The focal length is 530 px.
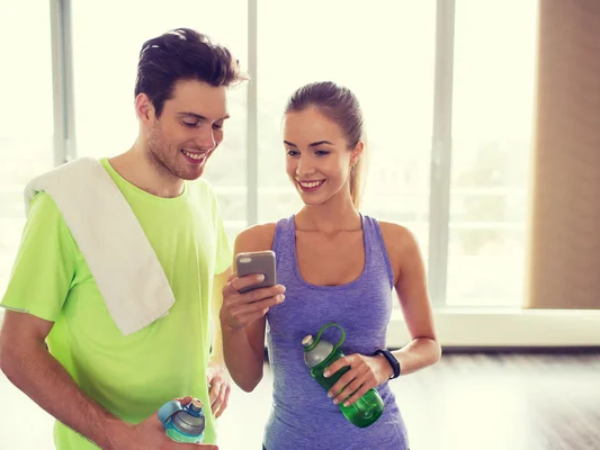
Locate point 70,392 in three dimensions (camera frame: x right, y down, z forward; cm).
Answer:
(-38, 28, 88)

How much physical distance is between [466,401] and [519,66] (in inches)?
87.8

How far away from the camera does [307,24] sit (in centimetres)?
407

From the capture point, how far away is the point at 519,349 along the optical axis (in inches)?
146

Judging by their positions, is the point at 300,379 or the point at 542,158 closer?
the point at 300,379

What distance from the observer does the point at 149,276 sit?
982 mm

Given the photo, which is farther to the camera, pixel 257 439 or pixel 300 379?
pixel 257 439

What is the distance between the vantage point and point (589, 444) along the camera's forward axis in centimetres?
238

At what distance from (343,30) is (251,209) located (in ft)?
4.86

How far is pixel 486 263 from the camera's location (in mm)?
6975

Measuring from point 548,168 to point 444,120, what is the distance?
753 millimetres

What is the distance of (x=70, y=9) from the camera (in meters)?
3.61

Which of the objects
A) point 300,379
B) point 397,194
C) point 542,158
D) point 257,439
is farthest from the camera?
point 397,194

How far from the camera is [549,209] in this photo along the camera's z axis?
3551 mm

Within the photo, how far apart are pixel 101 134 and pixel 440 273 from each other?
2649 mm

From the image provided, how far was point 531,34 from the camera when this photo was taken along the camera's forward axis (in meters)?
3.51

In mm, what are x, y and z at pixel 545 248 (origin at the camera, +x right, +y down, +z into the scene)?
(1651, 155, 3578)

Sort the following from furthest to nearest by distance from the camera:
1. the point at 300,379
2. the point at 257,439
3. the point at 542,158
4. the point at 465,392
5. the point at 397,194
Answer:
the point at 397,194
the point at 542,158
the point at 465,392
the point at 257,439
the point at 300,379

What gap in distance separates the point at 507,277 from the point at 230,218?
3.76m

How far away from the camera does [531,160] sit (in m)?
3.55

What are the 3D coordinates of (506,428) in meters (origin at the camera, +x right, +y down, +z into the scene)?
(0.99, 0.98, 2.57)

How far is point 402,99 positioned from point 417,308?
11.2 ft

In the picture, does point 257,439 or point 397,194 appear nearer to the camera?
point 257,439
